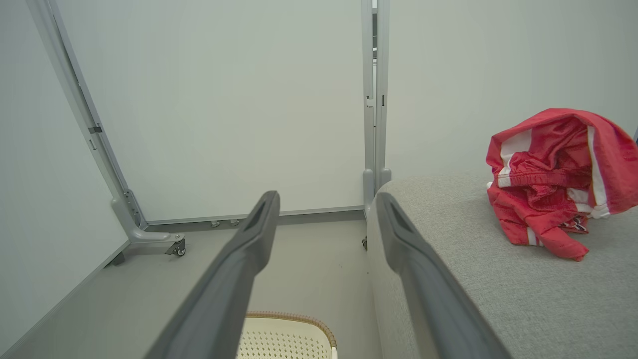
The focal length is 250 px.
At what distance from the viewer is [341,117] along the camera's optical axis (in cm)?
85.4

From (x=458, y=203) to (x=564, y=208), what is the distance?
5.74 inches

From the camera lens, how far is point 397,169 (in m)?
0.92

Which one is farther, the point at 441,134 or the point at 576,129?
the point at 441,134

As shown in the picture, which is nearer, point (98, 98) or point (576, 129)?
point (576, 129)

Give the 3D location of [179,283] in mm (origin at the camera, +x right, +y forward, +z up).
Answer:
(-463, 803, -349)

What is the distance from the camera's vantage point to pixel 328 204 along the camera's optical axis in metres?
0.99

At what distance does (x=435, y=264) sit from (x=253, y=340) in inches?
22.46

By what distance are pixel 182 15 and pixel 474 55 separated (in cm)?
92.2

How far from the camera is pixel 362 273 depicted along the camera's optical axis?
761 millimetres

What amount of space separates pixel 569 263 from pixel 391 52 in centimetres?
70.4

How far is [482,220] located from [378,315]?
0.841 ft

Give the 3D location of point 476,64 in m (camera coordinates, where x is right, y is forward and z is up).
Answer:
(0.509, 0.768, 0.372)

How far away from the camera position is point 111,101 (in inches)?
32.89

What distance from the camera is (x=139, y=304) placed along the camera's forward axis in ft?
2.44

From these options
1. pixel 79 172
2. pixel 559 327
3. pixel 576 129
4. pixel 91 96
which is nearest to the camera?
pixel 559 327

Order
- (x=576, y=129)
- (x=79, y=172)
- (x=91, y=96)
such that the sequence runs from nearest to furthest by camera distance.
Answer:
(x=576, y=129) < (x=79, y=172) < (x=91, y=96)

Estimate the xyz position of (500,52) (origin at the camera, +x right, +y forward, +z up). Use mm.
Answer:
(580, 751, 405)

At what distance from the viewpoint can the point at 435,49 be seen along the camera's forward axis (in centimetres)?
75.6

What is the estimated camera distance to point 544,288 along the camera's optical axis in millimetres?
255

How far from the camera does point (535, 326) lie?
0.741 feet

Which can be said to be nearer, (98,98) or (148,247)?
(98,98)

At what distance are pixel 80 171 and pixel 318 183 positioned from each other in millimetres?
785
